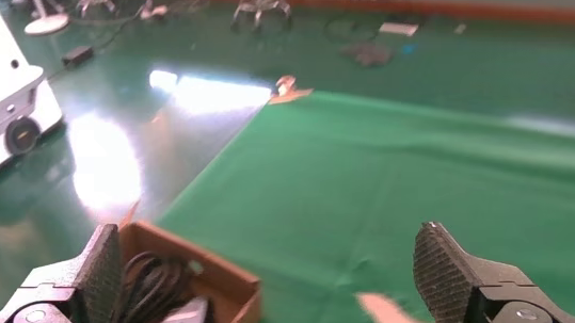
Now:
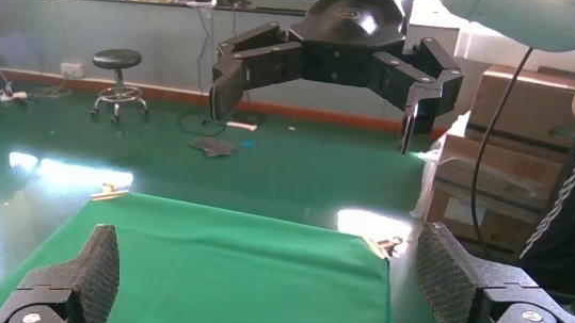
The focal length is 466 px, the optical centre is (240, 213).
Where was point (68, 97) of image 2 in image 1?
[207, 9]
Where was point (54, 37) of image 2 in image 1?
out of view
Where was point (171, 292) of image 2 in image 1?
[387, 213]
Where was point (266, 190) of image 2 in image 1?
[431, 102]
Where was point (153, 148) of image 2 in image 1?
[298, 59]
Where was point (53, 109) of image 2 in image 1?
[193, 22]
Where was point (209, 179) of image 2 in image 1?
[363, 91]
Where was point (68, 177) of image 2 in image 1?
[213, 92]
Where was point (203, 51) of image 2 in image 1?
out of view
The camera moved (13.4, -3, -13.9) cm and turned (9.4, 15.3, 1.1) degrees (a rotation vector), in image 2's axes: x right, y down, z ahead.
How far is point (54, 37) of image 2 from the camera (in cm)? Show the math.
In image 1: out of view, so can't triangulate
Depth by eye: about 352.9 cm
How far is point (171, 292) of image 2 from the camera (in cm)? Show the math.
In image 1: (387, 213)
Lens distortion: small
Corrected for the turn = (387, 213) rotated by (-9.4, -15.3, -1.1) degrees = (259, 287)
Disparity in x = 259 - 171 = 88 px
Pixels from centre = 259 - 240 = 19 px
Depth = (focal length * move right - pixels from centre * move ahead) / disparity = (466 * 13.4 - 19 * (-13.9)) / 88 = (6244.4 - (-264.1)) / 88 = 6508.5 / 88 = 74.0 cm
